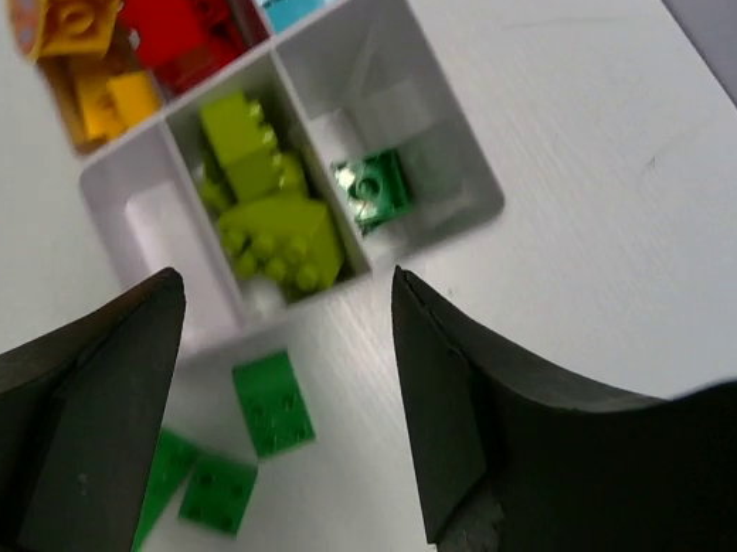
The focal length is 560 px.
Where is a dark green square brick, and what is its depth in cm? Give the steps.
Position in the image: (220, 487)
Opposite edges: (207, 526), (229, 459)
Apparent size = √((229 − 207)² + (526 − 459)²) = 71 px
Real size ≈ 3.3 cm
Distance from the camera = focal length × real size / apparent size = 560 × 3.3 / 71 = 26.0 cm
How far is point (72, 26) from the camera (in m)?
0.231
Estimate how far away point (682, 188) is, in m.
0.326
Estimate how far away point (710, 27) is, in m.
0.326
